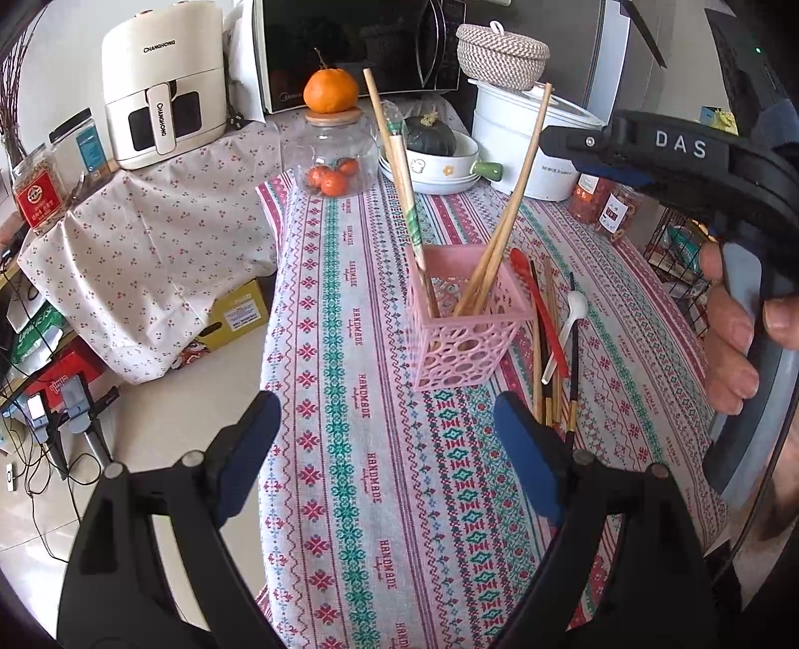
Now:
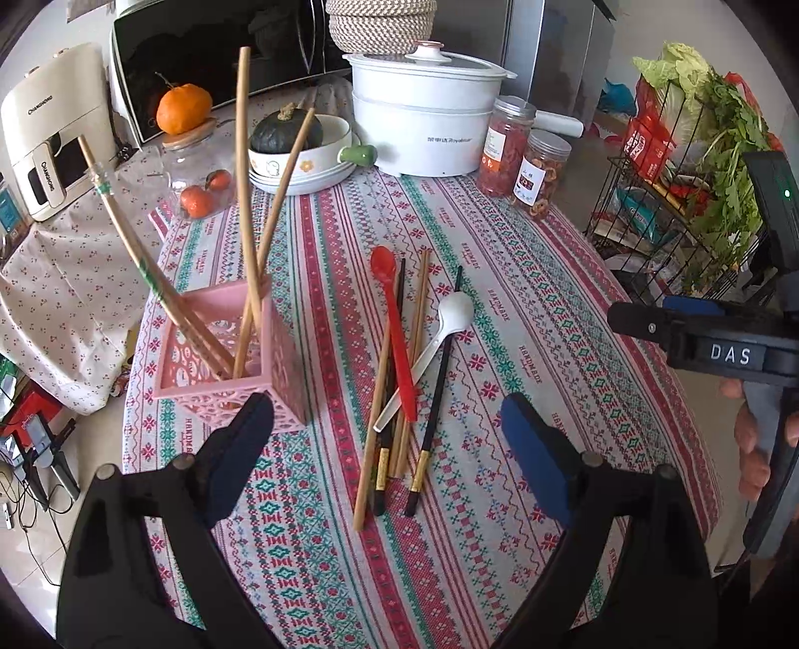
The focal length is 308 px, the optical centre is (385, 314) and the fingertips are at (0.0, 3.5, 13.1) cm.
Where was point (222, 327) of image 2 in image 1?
[436, 285]
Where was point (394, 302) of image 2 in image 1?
[536, 291]
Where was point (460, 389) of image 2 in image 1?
[587, 360]
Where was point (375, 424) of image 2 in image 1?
[543, 378]
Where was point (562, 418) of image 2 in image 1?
[648, 388]
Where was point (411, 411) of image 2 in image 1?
[564, 370]
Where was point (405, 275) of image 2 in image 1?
[535, 273]
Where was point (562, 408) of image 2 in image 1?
[648, 381]
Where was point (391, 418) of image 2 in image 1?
[552, 373]
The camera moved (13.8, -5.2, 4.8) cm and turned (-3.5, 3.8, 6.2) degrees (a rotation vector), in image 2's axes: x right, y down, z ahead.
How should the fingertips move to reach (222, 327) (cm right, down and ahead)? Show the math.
Same point in image 1: (436, 285)
Lens distortion: too large to triangulate
Depth ≈ 19.9 cm
Right of the camera ≈ -11.7 cm
Down from the camera ≈ 1.0 cm
From the fingertips = (right, down, depth) - fingertips = (-11.7, 1.0, 19.9) - (0.0, 3.5, 13.1) = (-11.7, -2.5, 6.8) cm
Would closing now pinch that exact spot? no
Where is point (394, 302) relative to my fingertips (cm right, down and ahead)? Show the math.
Same point in image 1: (536, 291)
Lens distortion: too large to triangulate
Depth ≈ 27.5 cm
Right of the camera = (x - centre x) × depth / focal length = (394 - 385) × 27.5 / 308 = 0.8 cm
Down from the camera = (y - centre y) × depth / focal length = (302 - 314) × 27.5 / 308 = -1.1 cm
From the fingertips = (right, down, depth) - fingertips = (0.8, -1.1, 27.5) - (0.0, 3.5, 13.1) = (0.8, -4.6, 14.4) cm
Would closing now pinch that exact spot? no
